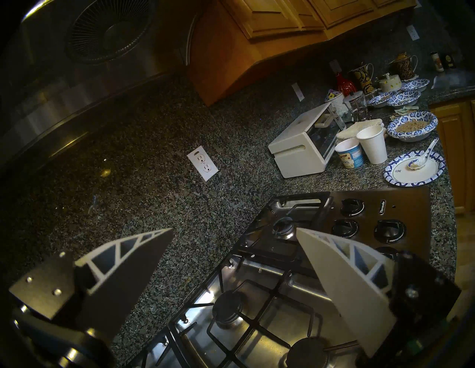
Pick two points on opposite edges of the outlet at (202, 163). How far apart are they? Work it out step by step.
True size ≈ 11.1 cm
Edge pixels: (193, 150), (212, 176)
Size in the image = √((212 - 193)² + (176 - 150)²) = 32 px
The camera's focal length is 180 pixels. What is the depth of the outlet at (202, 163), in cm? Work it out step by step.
Distance = focal length · true size / size in the image = 180 · 11.1 / 32 = 62.4 cm
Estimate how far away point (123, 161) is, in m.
0.492
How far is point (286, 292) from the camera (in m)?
0.374
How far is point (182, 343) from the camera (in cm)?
36.8
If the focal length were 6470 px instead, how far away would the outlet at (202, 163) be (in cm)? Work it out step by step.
Distance = focal length · true size / size in the image = 6470 · 11.1 / 32 = 2244.3 cm
